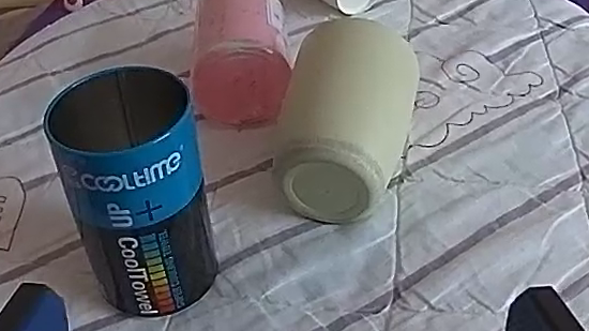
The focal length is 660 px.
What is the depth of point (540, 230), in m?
0.329
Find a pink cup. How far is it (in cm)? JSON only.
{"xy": [235, 53], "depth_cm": 40.8}
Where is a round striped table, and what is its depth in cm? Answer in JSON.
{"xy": [509, 245], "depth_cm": 32.4}
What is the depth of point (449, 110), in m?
0.428
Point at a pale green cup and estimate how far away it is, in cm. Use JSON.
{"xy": [345, 119], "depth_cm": 33.9}
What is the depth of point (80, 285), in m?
0.333
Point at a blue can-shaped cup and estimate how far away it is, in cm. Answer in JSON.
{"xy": [136, 184], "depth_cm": 26.4}
